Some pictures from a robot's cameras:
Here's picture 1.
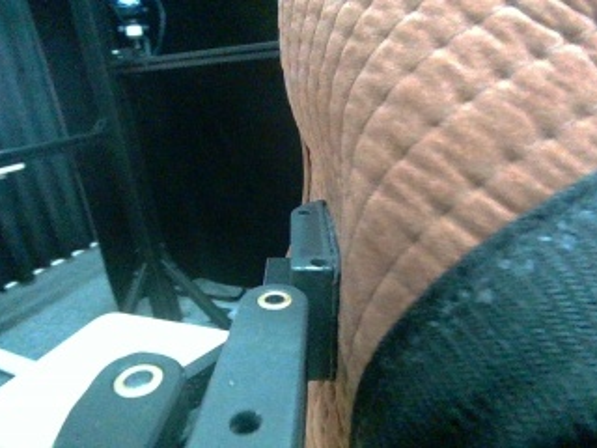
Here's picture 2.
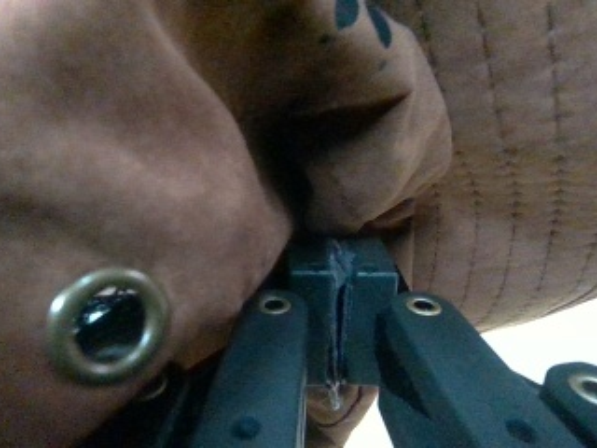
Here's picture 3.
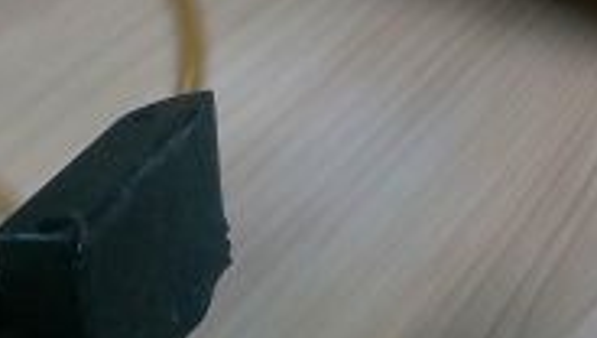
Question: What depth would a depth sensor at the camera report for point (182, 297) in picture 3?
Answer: Looks like 0.3 ft.

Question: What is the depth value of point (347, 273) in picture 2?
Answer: Looks like 0.3 ft.

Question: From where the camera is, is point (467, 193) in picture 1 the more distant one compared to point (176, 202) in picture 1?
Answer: no

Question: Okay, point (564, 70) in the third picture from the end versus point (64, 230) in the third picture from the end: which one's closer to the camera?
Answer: Looks like point (564, 70) in the third picture from the end.

